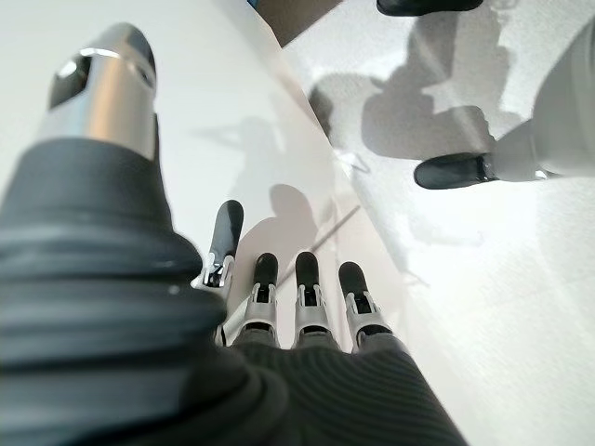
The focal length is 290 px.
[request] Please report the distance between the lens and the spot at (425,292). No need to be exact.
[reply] About 25 inches from the camera.
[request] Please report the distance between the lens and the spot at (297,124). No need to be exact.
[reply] About 17 inches from the camera.
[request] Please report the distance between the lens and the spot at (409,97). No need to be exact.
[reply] About 24 inches from the camera.
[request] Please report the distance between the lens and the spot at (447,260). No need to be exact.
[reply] About 24 inches from the camera.
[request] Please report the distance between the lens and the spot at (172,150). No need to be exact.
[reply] About 6 inches from the camera.
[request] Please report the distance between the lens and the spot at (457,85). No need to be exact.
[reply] About 23 inches from the camera.
